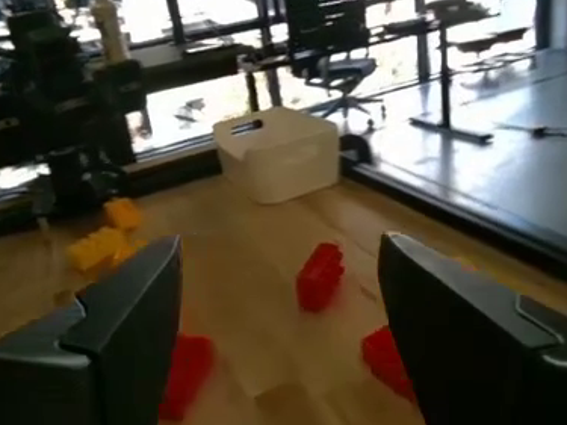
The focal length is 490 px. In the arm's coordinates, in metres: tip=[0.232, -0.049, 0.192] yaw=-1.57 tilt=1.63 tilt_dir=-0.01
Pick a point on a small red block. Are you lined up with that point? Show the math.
Small red block: pixel (380, 354)
Going straight down, the gripper lands: below the image
Error right in the image ~ 0.053 m
Error up in the image ~ 0.186 m
Image right, in the arm's axes = (cos(yaw), sin(yaw)) = (cos(-1.57), sin(-1.57)) = (0.001, -1.000)
Image up, in the arm's axes = (-sin(yaw), cos(yaw)) = (1.000, 0.001)
Move = error right * image right + error up * image up = 0.053 * (0.001, -1.000) + 0.186 * (1.000, 0.001) = (0.186, -0.053) m
Target = tip + move = (0.232, -0.049) + (0.186, -0.053) = (0.418, -0.102) m
Length of the move = sqrt(0.186**2 + (-0.053)**2) = 0.193 m
Lined up (within 0.02 m)? 0.193 >= 0.02, so no
